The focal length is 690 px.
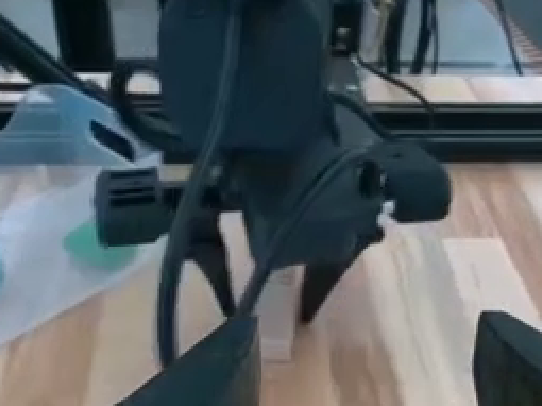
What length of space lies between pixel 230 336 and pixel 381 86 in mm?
590

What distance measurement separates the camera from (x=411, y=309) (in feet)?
1.365

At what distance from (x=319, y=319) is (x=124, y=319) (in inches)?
4.55

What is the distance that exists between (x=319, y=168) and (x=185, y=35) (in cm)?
8.5

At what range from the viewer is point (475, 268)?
0.450 metres

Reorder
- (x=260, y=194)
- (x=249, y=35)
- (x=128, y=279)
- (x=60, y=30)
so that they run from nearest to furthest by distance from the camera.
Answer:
1. (x=249, y=35)
2. (x=260, y=194)
3. (x=128, y=279)
4. (x=60, y=30)

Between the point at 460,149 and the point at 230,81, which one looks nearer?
the point at 230,81

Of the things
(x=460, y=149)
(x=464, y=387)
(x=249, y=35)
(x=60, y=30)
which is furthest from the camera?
(x=60, y=30)

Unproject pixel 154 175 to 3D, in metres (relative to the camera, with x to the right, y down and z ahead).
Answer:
(-0.058, -0.014, 0.353)

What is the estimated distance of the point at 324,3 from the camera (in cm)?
26.3

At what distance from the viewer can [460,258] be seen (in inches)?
18.06

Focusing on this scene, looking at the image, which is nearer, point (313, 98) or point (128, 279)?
point (313, 98)

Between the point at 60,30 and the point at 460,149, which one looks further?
the point at 60,30

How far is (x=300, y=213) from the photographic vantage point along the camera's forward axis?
29.2cm

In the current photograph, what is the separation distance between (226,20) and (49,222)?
27.7cm

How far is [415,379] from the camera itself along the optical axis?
1.214 feet

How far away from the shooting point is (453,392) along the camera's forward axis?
14.22 inches

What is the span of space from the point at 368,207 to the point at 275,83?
0.256ft

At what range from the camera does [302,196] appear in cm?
29.3

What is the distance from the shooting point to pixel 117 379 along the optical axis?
1.217 feet

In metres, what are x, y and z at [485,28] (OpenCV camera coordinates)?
(1.004, -0.810, 3.187)

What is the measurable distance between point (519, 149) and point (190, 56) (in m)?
0.398

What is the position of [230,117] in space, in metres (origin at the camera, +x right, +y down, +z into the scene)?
(-0.014, -0.031, 0.254)
